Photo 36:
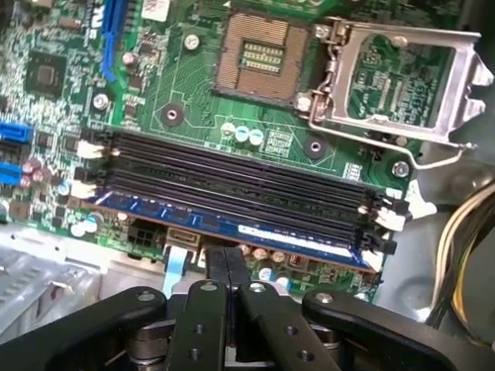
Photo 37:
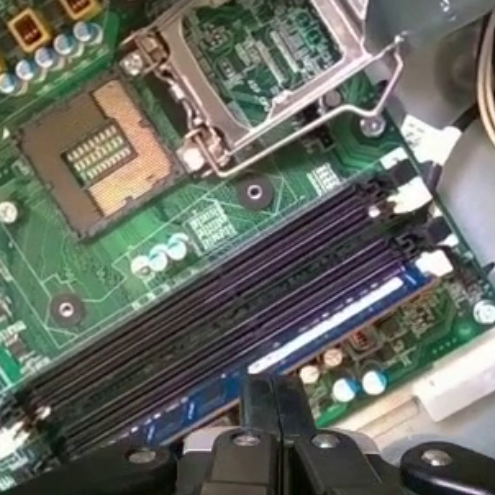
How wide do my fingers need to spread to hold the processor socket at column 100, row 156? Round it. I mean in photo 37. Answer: 0.04 m
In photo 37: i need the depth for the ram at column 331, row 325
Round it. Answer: 0.19 m
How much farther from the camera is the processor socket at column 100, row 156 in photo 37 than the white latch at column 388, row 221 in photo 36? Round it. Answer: 0.03 m
